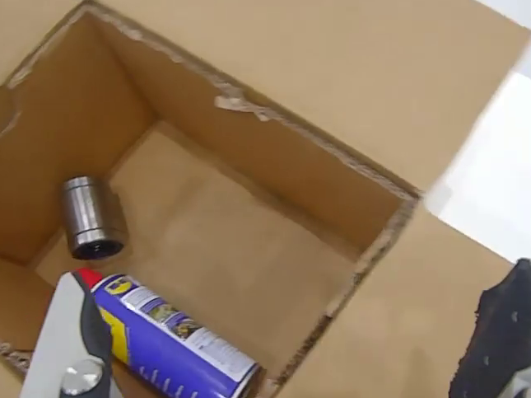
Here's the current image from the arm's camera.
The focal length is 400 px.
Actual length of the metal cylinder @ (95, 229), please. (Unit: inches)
3.3
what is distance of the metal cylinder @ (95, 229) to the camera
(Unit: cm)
37.2
